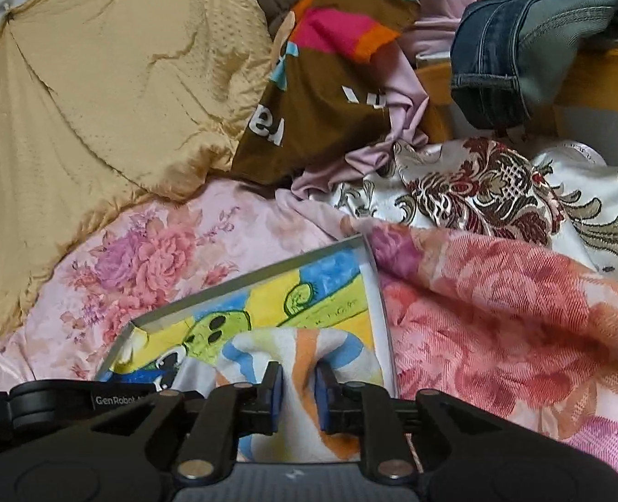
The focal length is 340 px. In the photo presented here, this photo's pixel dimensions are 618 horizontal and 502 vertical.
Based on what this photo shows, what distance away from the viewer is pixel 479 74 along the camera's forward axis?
0.791ft

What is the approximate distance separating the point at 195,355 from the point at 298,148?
0.33 meters

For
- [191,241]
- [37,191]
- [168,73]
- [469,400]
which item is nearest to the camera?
[469,400]

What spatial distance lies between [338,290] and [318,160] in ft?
0.74

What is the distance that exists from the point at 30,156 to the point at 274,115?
73.5 cm

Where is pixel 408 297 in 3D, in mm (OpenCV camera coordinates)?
(87, 40, 287)

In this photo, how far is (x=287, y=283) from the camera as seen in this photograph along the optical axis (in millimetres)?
384

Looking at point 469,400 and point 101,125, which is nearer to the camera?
point 469,400

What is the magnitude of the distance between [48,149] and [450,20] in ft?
3.32

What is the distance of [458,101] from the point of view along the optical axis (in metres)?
0.28

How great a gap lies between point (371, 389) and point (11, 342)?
766 mm

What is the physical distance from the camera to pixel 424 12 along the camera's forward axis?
0.39m

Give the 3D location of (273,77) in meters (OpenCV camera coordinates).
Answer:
(-0.063, -0.332, 0.586)

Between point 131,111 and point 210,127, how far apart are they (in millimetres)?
284

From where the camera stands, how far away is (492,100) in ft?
0.81

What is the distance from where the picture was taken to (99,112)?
775 mm

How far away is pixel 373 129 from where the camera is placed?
426 millimetres

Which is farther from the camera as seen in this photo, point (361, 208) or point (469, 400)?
point (361, 208)

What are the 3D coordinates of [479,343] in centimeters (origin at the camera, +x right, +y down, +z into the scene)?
(12.2, 6.3, 21.5)

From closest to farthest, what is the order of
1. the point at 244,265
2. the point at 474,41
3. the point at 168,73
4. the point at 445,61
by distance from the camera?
the point at 474,41
the point at 445,61
the point at 244,265
the point at 168,73

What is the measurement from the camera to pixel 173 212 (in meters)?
0.66

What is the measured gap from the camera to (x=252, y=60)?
63.3 cm

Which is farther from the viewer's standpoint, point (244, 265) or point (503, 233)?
point (244, 265)
